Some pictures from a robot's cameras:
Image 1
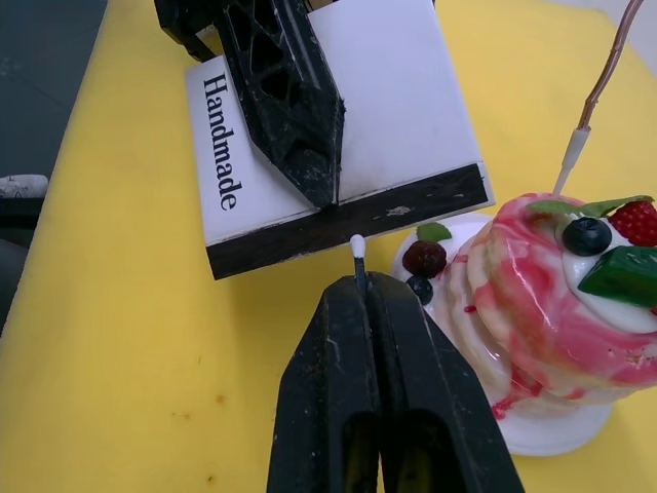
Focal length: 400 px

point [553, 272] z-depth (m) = 0.142
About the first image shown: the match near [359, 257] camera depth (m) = 0.106
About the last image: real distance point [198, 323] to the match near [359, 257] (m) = 0.093
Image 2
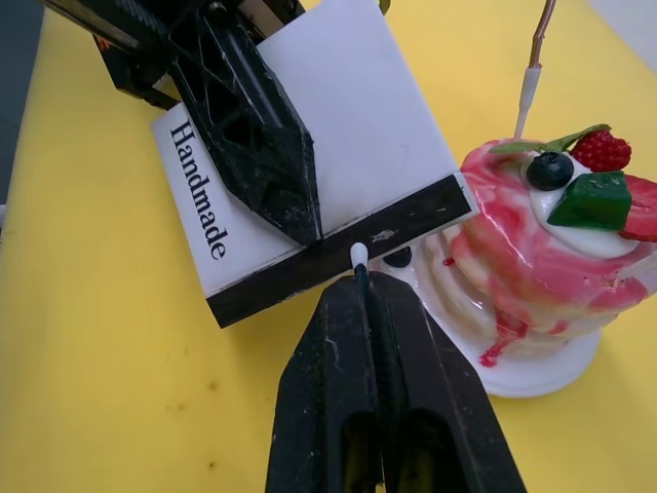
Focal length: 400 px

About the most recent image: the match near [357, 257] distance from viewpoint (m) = 0.106
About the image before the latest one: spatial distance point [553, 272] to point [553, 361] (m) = 0.031
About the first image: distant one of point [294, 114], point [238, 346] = point [238, 346]
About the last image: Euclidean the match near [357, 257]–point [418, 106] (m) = 0.044
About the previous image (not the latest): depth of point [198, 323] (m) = 0.168
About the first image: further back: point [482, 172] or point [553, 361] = point [553, 361]
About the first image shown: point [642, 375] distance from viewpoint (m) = 0.133
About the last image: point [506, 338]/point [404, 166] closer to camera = point [404, 166]
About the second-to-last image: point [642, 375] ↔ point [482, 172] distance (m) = 0.093
